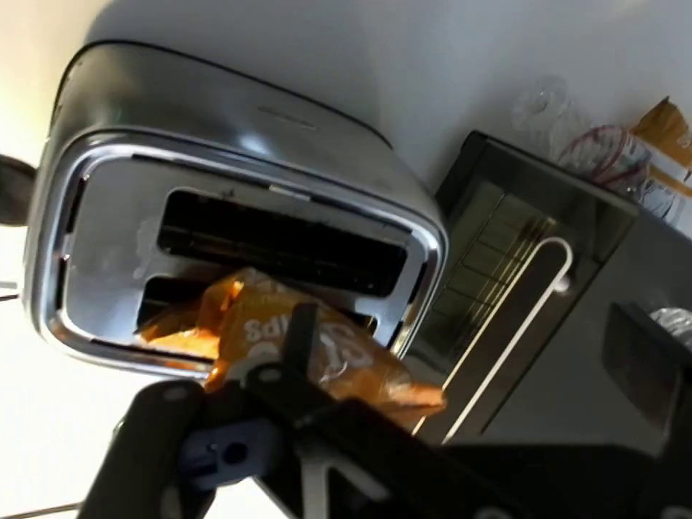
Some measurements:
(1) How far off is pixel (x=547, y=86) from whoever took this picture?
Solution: The camera is separated from pixel (x=547, y=86) by 467 mm.
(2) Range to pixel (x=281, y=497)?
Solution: From the viewpoint of this photo, pixel (x=281, y=497) is 110 mm away.
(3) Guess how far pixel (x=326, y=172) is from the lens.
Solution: In camera coordinates, pixel (x=326, y=172) has a depth of 279 mm.
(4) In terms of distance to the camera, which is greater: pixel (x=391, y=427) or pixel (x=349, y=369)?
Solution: Of the two, pixel (x=391, y=427) and pixel (x=349, y=369), the farther is pixel (x=349, y=369).
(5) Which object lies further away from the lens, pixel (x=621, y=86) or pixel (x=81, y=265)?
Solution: Of the two, pixel (x=621, y=86) and pixel (x=81, y=265), the farther is pixel (x=621, y=86).
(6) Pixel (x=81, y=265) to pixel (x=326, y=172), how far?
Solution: Taking depth into account, pixel (x=81, y=265) and pixel (x=326, y=172) are 129 mm apart.
